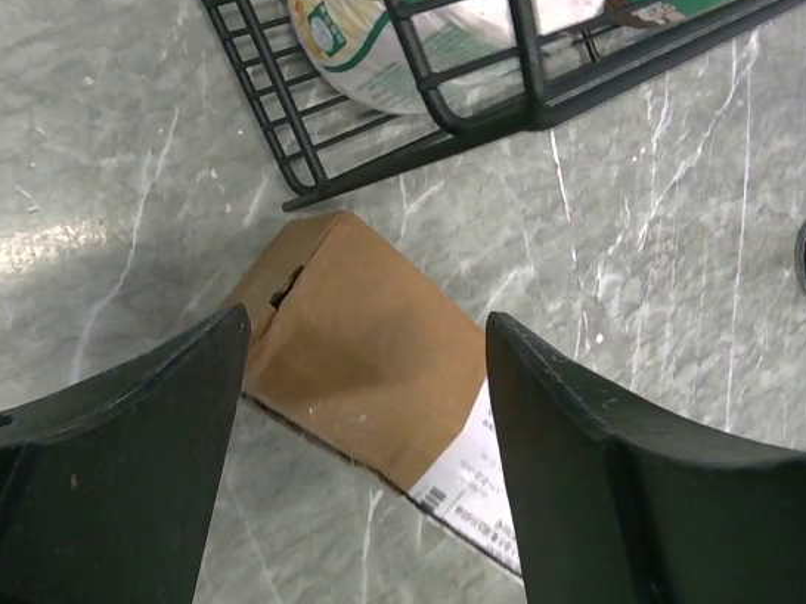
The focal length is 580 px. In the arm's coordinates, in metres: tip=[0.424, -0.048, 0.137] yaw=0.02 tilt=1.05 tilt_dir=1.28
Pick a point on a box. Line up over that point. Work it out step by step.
Box: pixel (365, 356)
Going straight down, the gripper lands at: (307, 318)
Gap right in the picture ≈ 0.021 m
Gap up in the picture ≈ -0.013 m
Picture right, in the arm's axes = (cos(yaw), sin(yaw)) = (cos(0.02), sin(0.02)) = (1.000, 0.020)
Picture up, in the arm's axes = (-sin(yaw), cos(yaw)) = (-0.020, 1.000)
Move = gap right × picture right + gap up × picture up = 0.021 × (1.000, 0.020) + (-0.013) × (-0.020, 1.000) = (0.021, -0.013) m
New position = tip + move = (0.424, -0.048) + (0.021, -0.013) = (0.445, -0.061) m
Distance to move = √(0.021² + (-0.013)²) = 0.025 m
Lined up already (within 0.02 m)? 0.025 ≥ 0.02, so no
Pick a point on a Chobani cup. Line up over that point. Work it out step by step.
Chobani cup: pixel (349, 39)
Going straight down, the gripper lands at: (307, 318)
Gap right in the picture ≈ 0.021 m
Gap up in the picture ≈ 0.108 m
Picture right, in the arm's axes = (cos(yaw), sin(yaw)) = (cos(0.02), sin(0.02)) = (1.000, 0.020)
Picture up, in the arm's axes = (-sin(yaw), cos(yaw)) = (-0.020, 1.000)
Move = gap right × picture right + gap up × picture up = 0.021 × (1.000, 0.020) + 0.108 × (-0.020, 1.000) = (0.019, 0.108) m
New position = tip + move = (0.424, -0.048) + (0.019, 0.108) = (0.443, 0.060) m
Distance to move = √(0.019² + 0.108²) = 0.110 m
Lined up already (within 0.02 m)? 0.110 ≥ 0.02, so no
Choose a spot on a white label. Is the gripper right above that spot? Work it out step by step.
White label: pixel (459, 489)
Going straight down, the gripper lands at: (307, 318)
Gap right in the picture ≈ 0.063 m
Gap up in the picture ≈ -0.063 m
Picture right, in the arm's axes = (cos(yaw), sin(yaw)) = (cos(0.02), sin(0.02)) = (1.000, 0.020)
Picture up, in the arm's axes = (-sin(yaw), cos(yaw)) = (-0.020, 1.000)
Move = gap right × picture right + gap up × picture up = 0.063 × (1.000, 0.020) + (-0.063) × (-0.020, 1.000) = (0.064, -0.062) m
New position = tip + move = (0.424, -0.048) + (0.064, -0.062) = (0.488, -0.110) m
Distance to move = √(0.064² + (-0.062)²) = 0.089 m
Lined up (within 0.02 m)? 0.089 ≥ 0.02, so no
